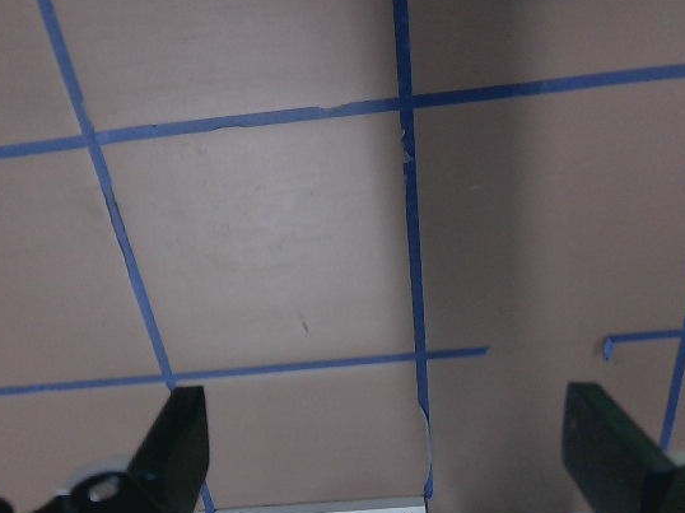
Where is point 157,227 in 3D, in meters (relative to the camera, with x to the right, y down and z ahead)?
(-0.150, -0.024, 0.481)

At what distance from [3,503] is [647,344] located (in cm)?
55.4

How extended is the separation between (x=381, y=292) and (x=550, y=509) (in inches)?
13.39

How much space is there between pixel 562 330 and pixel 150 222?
1.201 ft

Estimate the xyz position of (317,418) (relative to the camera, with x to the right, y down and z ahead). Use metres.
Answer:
(-0.024, 0.158, 0.582)

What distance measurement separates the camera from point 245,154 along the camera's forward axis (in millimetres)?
451

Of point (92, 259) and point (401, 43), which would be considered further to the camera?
point (92, 259)

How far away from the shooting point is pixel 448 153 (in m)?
0.451

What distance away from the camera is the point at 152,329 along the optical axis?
0.530 meters

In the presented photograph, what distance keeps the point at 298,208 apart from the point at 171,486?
36.7 cm

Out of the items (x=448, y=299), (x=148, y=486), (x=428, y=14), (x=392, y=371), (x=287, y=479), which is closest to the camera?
(x=148, y=486)

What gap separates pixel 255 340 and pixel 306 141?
191 millimetres

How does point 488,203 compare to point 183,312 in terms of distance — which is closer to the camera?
point 488,203

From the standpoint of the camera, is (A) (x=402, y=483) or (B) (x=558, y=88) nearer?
(B) (x=558, y=88)

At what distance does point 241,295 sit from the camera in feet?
1.682

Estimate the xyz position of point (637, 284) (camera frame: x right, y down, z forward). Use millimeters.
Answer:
(252, 24, 508)

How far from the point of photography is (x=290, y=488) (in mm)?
631

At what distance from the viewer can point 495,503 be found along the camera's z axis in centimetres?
64.3

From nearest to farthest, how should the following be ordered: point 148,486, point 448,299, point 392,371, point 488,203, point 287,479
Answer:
1. point 148,486
2. point 488,203
3. point 448,299
4. point 392,371
5. point 287,479

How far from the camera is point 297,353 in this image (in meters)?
0.543

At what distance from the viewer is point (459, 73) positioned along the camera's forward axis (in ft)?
1.387

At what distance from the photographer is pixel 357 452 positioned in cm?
60.5

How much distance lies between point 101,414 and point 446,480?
356 millimetres
